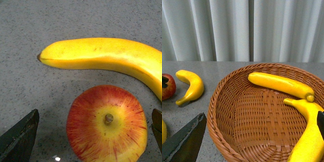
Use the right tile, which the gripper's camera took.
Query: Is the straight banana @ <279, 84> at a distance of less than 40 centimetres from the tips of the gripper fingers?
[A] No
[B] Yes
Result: [B] Yes
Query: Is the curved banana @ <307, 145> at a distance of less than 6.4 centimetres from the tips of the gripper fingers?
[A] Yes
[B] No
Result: [B] No
